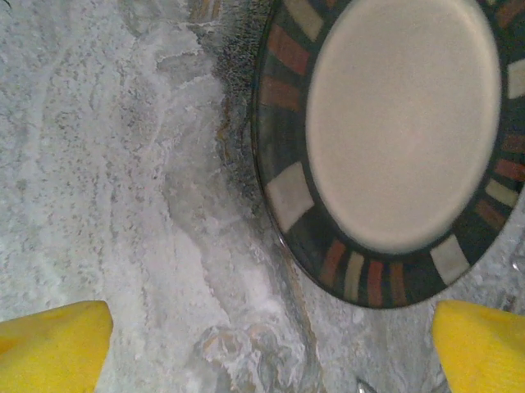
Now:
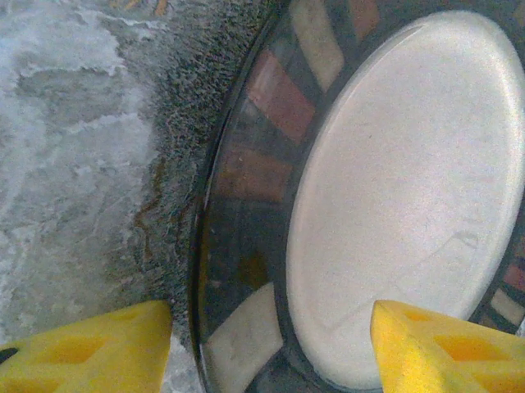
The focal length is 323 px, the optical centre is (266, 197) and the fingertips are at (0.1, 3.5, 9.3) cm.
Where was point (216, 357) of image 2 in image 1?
[273, 198]
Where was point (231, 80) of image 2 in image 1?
[258, 47]
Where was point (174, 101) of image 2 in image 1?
[229, 64]
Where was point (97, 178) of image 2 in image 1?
[196, 111]
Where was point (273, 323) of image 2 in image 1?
[305, 189]
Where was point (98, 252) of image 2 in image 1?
[201, 154]
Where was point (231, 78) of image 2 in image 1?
[258, 45]
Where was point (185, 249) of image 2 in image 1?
[247, 152]
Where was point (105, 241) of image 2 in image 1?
[204, 148]
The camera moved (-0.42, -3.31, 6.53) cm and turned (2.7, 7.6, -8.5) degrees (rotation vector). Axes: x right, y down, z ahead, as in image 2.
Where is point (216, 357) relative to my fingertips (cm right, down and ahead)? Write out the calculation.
In image 1: (273, 198)
Lens distortion: small
Corrected for the turn = (273, 198) rotated by (-2.7, -7.6, 8.5) degrees = (229, 211)
Parallax in y = 211 - 357 = -146 px
Pixels from centre = 211 - 197 = 14 px
Depth = (focal length * move down - pixels from centre * move ahead) / parallax = (323 * (-3.31) - 14 * 6.53) / (-146) = (-1069.13 - 91.42) / (-146) = -1160.55 / (-146) = 7.9 cm
Right of the camera = (x - centre x) * depth / focal length = (216 - 266) * 7.9 / 323 = -1.2 cm
Down from the camera = (y - centre y) * depth / focal length = (357 - 197) * 7.9 / 323 = 3.9 cm
From the fingertips = (right, down, depth) - fingertips = (-1.2, 3.9, 7.9) - (0.1, 3.5, 9.3) = (-1.3, 0.4, -1.4) cm
Would closing now pinch that exact spot? yes
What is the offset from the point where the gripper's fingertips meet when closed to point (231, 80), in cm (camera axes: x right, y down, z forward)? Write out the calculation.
In image 1: (258, 47)
Lens distortion: small
Corrected for the turn = (258, 47) rotated by (-2.7, -7.6, 8.5) degrees = (237, 61)
Parallax in y = 61 - 80 = -19 px
Pixels from centre = 61 - 197 = -136 px
Depth = (focal length * move down - pixels from centre * move ahead) / parallax = (323 * (-3.31) - (-136) * 6.53) / (-19) = (-1069.13 - (-888.08)) / (-19) = -181.05 / (-19) = 9.5 cm
Right of the camera = (x - centre x) * depth / focal length = (231 - 266) * 9.5 / 323 = -1.0 cm
Down from the camera = (y - centre y) * depth / focal length = (80 - 197) * 9.5 / 323 = -3.4 cm
From the fingertips = (right, down, depth) - fingertips = (-1.0, -3.4, 9.5) - (0.1, 3.5, 9.3) = (-1.1, -6.9, 0.2) cm
Would closing now pinch that exact spot? no
